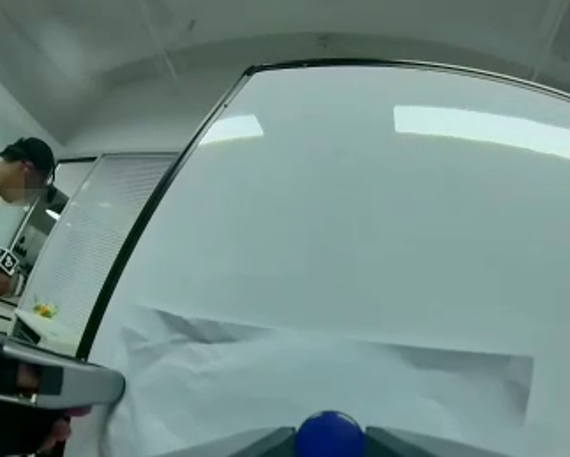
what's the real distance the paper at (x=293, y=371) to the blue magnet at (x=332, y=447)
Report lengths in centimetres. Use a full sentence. Taking depth into account, the paper at (x=293, y=371) and the blue magnet at (x=332, y=447) are 7.2 centimetres apart.
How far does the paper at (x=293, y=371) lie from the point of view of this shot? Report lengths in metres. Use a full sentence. The paper at (x=293, y=371) has a depth from the camera of 0.152 metres.
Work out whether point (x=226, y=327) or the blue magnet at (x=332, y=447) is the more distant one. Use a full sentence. Of the pair point (x=226, y=327) and the blue magnet at (x=332, y=447), the one farther out is point (x=226, y=327).
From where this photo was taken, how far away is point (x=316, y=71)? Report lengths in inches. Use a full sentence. Along the camera's viewing axis, point (x=316, y=71) is 14.0 inches out.
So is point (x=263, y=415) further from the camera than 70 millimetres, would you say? Yes
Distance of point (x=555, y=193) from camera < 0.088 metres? No
